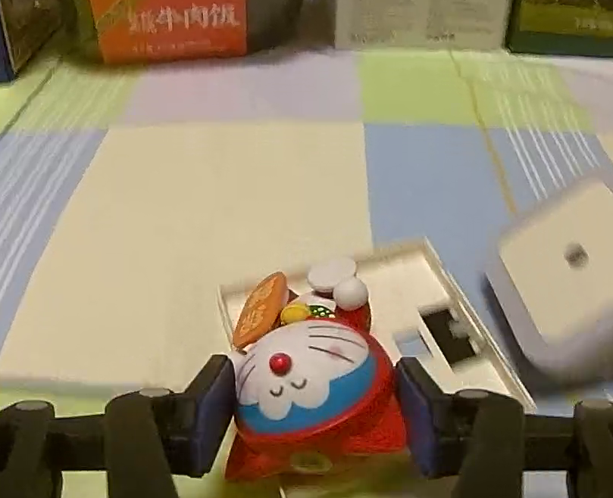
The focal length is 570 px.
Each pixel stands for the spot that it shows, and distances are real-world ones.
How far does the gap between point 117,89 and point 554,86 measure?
292 millimetres

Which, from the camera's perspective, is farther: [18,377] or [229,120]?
[229,120]

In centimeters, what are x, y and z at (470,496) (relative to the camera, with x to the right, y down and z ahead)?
(2.2, 3.3, 6.9)

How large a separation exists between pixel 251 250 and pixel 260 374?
112 millimetres

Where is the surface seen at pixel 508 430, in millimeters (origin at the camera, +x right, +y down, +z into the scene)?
(34, 31, 87)

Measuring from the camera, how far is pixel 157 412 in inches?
4.10

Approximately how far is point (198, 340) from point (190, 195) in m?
0.085

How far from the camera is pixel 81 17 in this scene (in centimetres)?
32.7

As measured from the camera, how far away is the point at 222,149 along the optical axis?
11.43 inches

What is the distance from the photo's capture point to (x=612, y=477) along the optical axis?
0.067 m

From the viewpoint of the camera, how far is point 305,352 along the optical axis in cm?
12.9

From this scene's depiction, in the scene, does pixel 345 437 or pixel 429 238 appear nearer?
pixel 345 437

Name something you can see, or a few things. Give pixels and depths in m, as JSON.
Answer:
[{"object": "white tray", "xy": [451, 312], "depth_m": 0.210}, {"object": "cat figurine", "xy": [311, 388], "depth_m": 0.124}]

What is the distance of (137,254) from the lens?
23.3cm

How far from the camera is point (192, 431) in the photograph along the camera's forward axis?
4.09 inches

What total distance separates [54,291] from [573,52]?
39.5 cm

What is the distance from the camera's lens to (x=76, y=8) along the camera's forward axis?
0.323 meters

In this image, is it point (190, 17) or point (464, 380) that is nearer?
point (464, 380)
